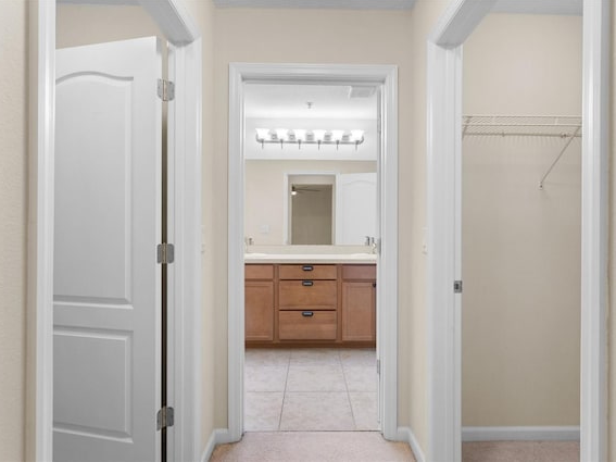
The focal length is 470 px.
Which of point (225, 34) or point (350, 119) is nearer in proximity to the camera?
point (225, 34)

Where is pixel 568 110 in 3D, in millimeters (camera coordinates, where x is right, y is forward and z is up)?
(1432, 2545, 662)

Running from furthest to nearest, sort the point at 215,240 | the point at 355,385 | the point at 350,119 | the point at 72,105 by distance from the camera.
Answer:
the point at 350,119 > the point at 355,385 > the point at 215,240 > the point at 72,105

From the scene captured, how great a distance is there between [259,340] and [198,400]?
84.5 inches

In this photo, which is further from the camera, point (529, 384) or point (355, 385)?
point (355, 385)

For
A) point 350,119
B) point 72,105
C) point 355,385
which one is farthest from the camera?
point 350,119

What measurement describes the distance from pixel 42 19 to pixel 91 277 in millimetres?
1318

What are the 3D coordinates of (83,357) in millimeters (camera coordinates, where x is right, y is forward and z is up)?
(-953, 2002, -534)

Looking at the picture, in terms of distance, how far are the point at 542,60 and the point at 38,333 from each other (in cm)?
266

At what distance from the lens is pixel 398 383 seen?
100 inches

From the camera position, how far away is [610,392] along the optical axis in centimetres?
82

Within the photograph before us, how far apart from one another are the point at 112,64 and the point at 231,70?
27.3 inches

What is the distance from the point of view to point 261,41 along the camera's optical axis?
2539 millimetres

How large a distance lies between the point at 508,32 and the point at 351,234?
243 cm

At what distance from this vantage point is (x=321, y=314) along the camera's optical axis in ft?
14.0

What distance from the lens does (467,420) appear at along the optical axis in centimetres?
257

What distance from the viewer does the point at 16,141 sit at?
87cm

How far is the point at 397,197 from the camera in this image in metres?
2.52

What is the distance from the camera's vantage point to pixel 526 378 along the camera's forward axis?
257 centimetres

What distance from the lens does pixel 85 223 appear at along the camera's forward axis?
1.99 metres

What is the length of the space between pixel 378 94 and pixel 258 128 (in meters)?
1.95

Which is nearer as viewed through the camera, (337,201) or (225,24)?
(225,24)

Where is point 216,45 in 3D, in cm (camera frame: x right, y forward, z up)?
(-49, 252, 100)
